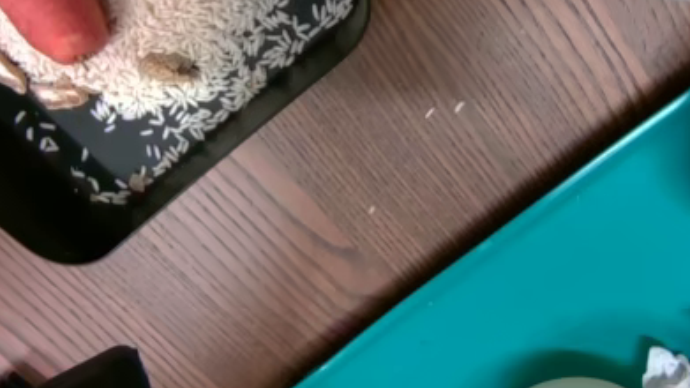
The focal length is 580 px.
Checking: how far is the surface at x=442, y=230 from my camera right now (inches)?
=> around 11.1 in
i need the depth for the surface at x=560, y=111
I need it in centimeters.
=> around 25.1 cm
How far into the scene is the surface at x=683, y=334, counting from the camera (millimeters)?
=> around 287 mm
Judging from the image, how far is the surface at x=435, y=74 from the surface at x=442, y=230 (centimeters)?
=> around 7.8 cm
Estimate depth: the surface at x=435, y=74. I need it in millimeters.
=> around 251 mm
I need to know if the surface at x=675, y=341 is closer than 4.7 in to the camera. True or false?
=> false
